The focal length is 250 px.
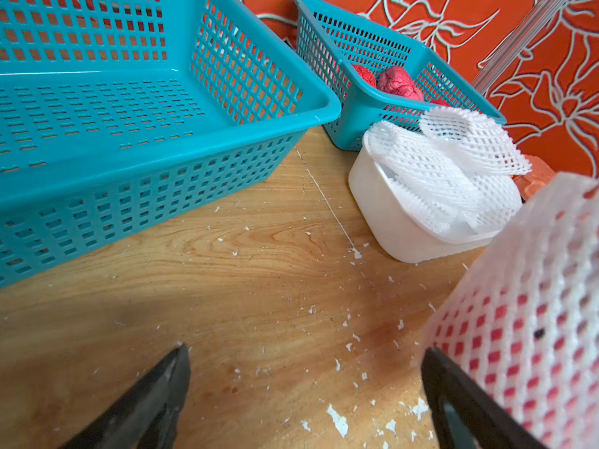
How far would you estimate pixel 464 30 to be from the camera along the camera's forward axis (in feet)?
1.825

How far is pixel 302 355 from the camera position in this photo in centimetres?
19.6

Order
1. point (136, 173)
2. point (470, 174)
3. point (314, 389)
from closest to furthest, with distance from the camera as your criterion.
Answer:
point (136, 173)
point (314, 389)
point (470, 174)

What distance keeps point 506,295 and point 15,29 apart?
40.5 centimetres

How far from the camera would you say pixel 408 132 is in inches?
10.32

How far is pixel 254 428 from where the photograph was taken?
0.162m

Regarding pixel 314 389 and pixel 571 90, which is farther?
pixel 571 90

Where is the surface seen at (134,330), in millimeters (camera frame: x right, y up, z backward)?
(-106, -64, -168)

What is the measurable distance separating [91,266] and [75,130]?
5.14 inches

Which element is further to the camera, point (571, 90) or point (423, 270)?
point (571, 90)

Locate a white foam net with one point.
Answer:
(550,330)

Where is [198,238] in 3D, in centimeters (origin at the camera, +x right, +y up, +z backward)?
(-8.5, -1.0, -21.9)

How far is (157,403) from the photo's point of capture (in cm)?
7.4

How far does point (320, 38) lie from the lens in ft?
1.036

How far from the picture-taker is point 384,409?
0.195m

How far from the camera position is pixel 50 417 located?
137 millimetres

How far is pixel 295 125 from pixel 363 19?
16.14 inches

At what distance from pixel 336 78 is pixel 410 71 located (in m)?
0.349
